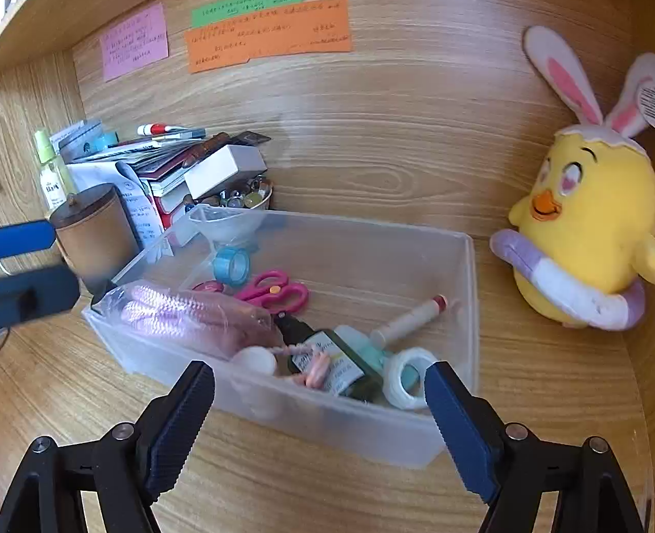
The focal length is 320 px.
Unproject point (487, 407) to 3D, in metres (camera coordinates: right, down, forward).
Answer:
(0.048, 0.041, 0.080)

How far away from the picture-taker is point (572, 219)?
18.3 centimetres

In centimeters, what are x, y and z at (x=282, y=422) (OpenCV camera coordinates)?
(-2.7, 9.6, 17.8)

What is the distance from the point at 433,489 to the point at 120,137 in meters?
0.596

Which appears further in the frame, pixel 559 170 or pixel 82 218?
pixel 82 218

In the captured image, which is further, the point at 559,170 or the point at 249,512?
the point at 559,170

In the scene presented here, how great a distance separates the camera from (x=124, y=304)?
6.19 inches

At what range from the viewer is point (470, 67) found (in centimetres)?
25.1

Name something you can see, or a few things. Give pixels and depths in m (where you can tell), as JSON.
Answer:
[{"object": "bench", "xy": [323, 510], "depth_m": 0.146}, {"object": "clear bin", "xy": [470, 303]}]

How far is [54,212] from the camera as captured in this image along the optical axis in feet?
0.869

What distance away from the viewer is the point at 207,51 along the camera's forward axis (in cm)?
30.7

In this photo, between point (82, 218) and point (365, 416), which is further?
point (82, 218)

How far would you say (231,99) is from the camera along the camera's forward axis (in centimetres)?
34.3

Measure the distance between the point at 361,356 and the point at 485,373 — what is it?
0.101 meters

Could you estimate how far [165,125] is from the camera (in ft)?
1.211

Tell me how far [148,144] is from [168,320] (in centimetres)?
24.8

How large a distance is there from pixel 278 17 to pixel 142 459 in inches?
15.10

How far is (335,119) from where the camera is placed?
0.330 m
